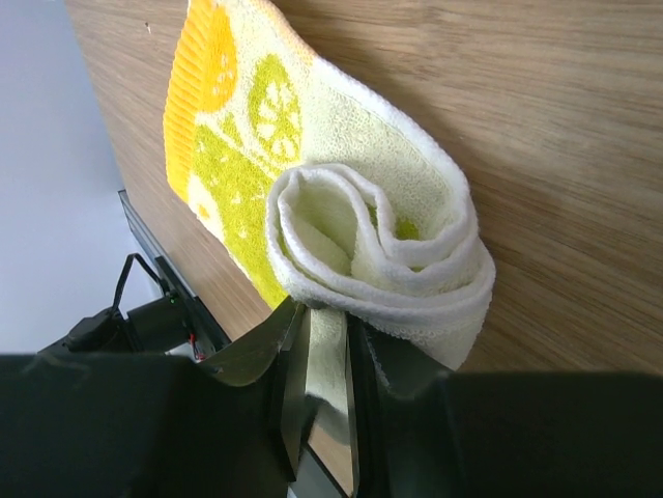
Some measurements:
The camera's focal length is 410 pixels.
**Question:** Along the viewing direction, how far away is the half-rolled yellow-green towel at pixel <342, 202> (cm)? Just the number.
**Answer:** 12.1

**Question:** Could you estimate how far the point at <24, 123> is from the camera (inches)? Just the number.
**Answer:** 22.2

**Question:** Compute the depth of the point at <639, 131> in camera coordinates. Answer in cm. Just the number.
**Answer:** 6.9

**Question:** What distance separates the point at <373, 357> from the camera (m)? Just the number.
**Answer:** 0.083

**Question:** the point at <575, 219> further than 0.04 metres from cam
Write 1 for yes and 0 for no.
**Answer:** 1

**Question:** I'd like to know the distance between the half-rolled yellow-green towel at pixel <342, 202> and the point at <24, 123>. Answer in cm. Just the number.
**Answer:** 64.3

